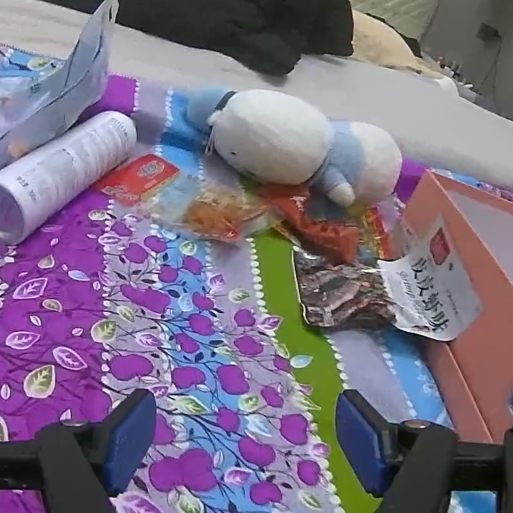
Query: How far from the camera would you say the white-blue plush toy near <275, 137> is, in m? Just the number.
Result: 0.508
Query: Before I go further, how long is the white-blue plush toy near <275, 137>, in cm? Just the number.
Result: 26.4
